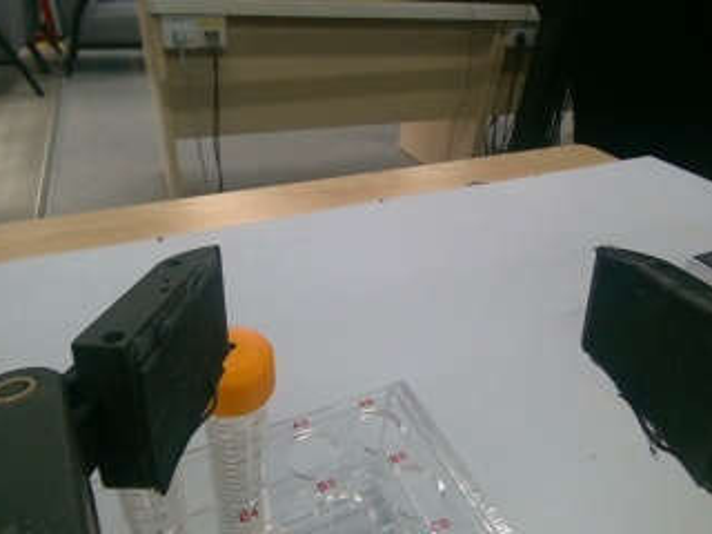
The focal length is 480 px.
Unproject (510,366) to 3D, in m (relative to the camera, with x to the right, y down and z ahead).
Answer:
(0.094, 0.060, 0.293)

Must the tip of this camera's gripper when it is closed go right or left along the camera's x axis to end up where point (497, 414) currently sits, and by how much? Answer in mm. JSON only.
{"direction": "right", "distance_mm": 67}

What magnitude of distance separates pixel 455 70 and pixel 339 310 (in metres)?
1.60

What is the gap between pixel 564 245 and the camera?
0.42 meters

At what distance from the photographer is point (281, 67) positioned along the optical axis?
1.49 metres

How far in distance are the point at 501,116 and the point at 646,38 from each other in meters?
0.70

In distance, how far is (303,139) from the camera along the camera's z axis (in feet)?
8.09

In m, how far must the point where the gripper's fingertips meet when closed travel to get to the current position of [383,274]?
0.25

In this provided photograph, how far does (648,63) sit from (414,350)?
127.8 centimetres

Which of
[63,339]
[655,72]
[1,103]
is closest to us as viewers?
[63,339]

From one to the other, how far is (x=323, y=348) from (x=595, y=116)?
1422mm

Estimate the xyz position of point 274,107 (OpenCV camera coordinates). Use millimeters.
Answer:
(-260, -510, 1549)

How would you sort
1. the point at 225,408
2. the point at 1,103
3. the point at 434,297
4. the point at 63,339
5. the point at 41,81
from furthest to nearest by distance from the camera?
the point at 41,81 → the point at 1,103 → the point at 434,297 → the point at 63,339 → the point at 225,408

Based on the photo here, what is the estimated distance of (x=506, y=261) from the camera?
390mm

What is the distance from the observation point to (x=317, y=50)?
1499mm

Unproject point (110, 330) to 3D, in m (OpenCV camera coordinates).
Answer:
(-0.034, 0.009, 0.066)

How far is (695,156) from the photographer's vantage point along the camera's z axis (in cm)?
113.4

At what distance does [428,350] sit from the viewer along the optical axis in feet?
0.98

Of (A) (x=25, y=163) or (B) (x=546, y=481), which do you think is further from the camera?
(A) (x=25, y=163)

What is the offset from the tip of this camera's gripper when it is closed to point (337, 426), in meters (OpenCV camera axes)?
(-0.016, 0.047, 0.051)

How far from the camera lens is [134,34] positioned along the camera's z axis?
128.62 inches

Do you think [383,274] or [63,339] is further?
[383,274]

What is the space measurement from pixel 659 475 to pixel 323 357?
0.18 m

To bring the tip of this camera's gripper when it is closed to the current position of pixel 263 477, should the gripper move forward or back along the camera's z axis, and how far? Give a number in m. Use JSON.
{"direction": "forward", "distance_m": 0.027}

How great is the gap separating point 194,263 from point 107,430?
0.03m

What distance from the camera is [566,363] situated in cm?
29.8
